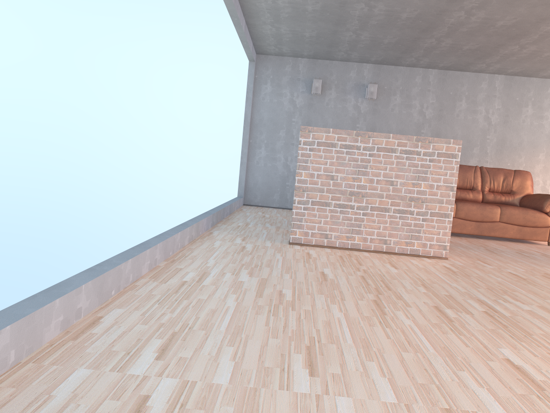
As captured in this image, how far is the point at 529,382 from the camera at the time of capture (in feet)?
5.55

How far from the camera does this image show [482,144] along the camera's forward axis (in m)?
7.71

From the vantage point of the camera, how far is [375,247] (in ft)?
13.9

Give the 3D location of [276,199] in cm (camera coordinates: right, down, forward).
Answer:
(3, -12, 791)

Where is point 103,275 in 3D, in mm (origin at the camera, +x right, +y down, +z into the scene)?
(-758, 306, 2109)

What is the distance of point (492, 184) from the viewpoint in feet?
22.1

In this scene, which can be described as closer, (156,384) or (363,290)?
(156,384)

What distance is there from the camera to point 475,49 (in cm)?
634

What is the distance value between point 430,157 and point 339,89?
12.7 feet

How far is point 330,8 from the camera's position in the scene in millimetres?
5254

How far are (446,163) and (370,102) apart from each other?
380 cm

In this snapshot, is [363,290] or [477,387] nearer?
[477,387]

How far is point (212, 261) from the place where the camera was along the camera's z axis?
324 cm

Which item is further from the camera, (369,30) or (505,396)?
(369,30)

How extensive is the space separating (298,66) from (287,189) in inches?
78.2

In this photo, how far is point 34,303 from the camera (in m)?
1.62

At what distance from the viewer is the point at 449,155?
4.16 metres

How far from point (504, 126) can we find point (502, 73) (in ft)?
2.71

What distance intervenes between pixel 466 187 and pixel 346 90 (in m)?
2.45

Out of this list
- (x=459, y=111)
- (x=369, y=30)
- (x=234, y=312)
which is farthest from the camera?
(x=459, y=111)

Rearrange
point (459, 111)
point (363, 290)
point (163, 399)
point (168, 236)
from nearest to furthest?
point (163, 399), point (363, 290), point (168, 236), point (459, 111)

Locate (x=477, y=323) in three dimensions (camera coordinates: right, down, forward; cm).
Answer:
(100, 58, 236)

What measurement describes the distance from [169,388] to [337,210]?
300 cm
